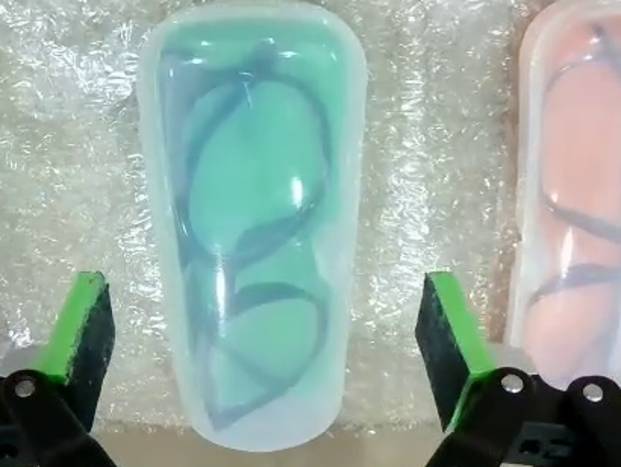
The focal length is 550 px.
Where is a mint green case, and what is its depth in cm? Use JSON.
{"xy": [250, 159], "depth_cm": 15.6}
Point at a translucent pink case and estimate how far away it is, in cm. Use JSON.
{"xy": [612, 205], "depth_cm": 14.6}
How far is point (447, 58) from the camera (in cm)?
15.5
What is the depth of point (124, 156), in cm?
17.8
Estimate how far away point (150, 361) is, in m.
0.217
